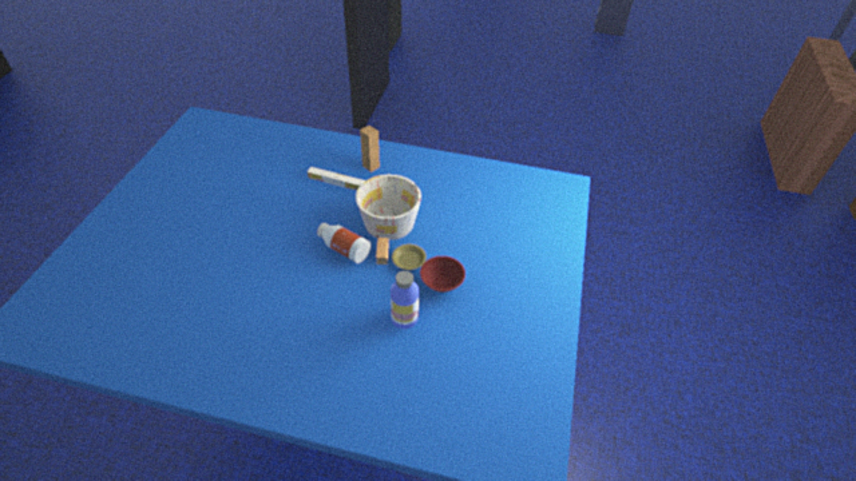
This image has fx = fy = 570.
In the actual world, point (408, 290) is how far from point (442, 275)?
16 cm.
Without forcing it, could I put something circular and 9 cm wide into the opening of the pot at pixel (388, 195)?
Yes.
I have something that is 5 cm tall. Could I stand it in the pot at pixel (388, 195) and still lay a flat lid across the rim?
Yes.
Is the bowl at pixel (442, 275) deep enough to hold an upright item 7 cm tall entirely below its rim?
No.
